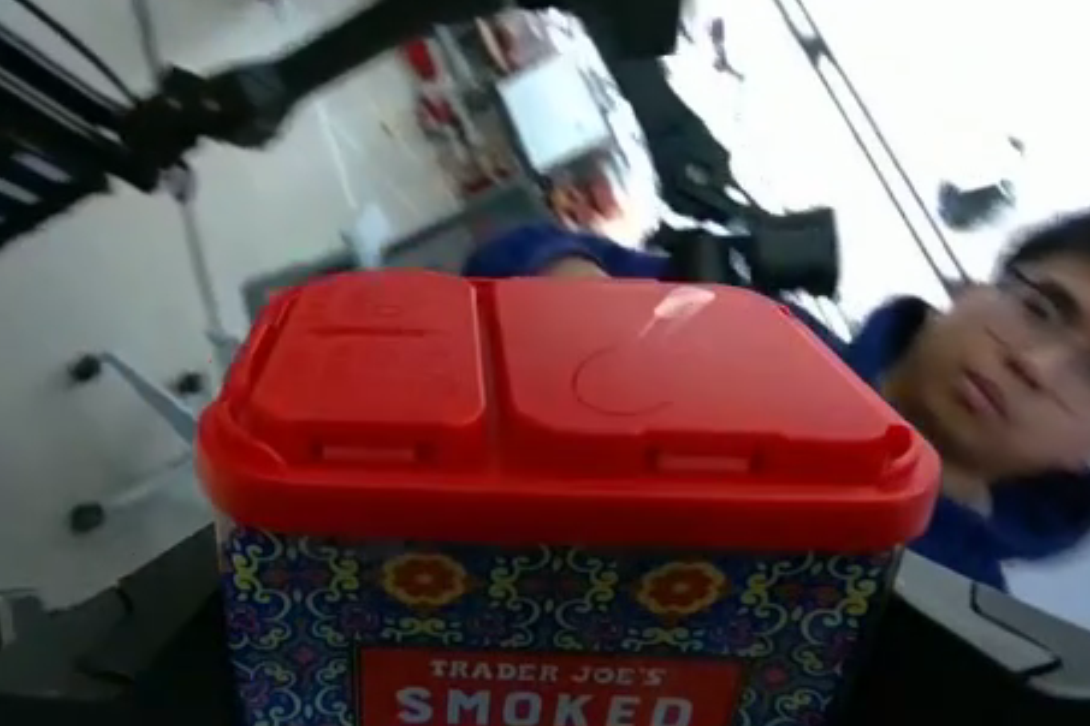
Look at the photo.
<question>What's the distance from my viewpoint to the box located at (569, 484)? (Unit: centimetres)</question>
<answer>6.4</answer>
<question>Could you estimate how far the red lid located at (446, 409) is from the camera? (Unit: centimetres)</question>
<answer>6.5</answer>
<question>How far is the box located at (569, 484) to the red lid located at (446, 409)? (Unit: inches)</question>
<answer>0.5</answer>
